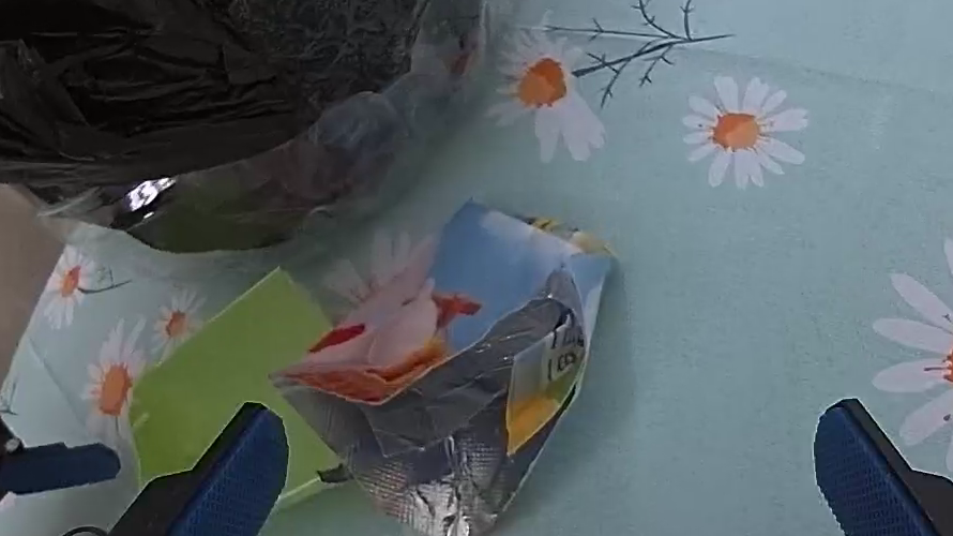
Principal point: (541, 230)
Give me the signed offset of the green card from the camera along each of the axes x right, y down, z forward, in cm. (-11.8, 5.8, 18.9)
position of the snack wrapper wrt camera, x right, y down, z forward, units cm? (-2.3, 3.7, 15.2)
